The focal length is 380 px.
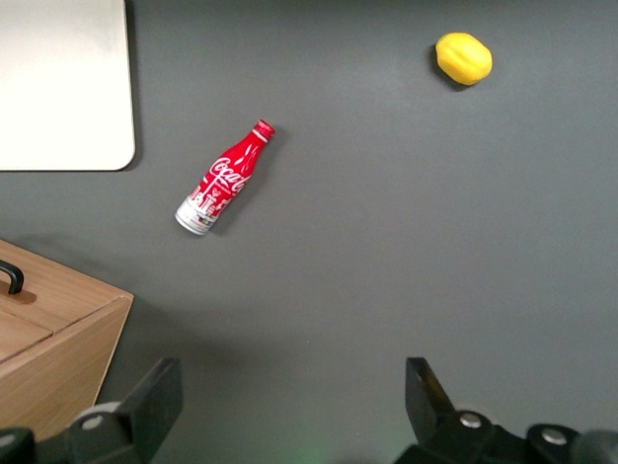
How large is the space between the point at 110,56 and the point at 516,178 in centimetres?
63.1

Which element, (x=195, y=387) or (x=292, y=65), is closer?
(x=292, y=65)

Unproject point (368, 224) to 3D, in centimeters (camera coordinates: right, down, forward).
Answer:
(9.2, -1.1, 58.5)

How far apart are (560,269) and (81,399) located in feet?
2.491

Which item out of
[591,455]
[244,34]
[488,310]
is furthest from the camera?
[488,310]

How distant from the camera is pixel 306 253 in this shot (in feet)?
1.946

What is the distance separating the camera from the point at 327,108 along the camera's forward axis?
56.2 cm

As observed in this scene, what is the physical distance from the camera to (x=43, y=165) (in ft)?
1.902

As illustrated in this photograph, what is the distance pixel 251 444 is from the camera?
2.104ft

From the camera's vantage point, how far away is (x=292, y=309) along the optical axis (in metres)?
0.606

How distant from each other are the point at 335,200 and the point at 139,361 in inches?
16.31

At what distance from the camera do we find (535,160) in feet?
1.859

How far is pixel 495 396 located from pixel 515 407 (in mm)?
42

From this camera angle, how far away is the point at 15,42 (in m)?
0.555

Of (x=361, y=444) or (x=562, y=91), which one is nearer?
(x=562, y=91)

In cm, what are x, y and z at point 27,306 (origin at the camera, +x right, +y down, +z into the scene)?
(-34.6, 9.2, 46.6)

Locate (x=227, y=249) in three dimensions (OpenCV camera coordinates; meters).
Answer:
(-0.127, 0.027, 0.594)

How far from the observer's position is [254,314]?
0.609 metres

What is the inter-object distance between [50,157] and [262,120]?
33.2cm

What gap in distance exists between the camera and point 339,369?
24.39 inches

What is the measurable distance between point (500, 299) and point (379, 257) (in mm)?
206

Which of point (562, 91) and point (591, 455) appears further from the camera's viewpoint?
point (562, 91)

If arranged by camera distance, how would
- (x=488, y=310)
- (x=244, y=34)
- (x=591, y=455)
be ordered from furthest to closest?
(x=488, y=310), (x=244, y=34), (x=591, y=455)
